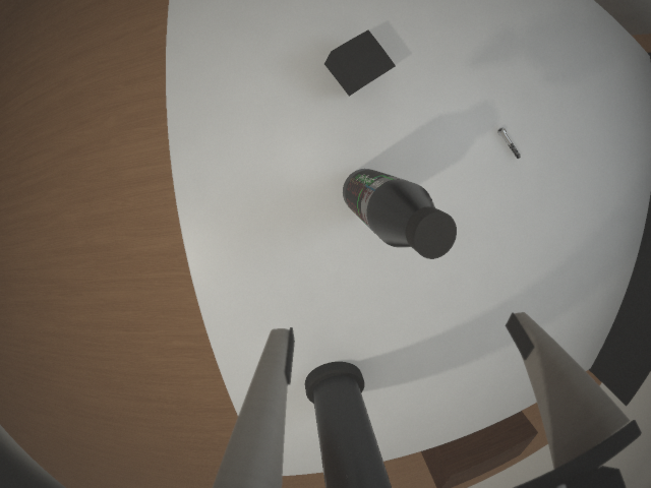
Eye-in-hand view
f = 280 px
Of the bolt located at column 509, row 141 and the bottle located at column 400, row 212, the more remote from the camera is the bolt.
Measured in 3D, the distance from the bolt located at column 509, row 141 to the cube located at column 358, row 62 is 22.7cm.
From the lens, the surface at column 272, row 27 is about 23.1cm away.
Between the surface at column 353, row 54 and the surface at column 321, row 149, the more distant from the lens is the surface at column 321, row 149.
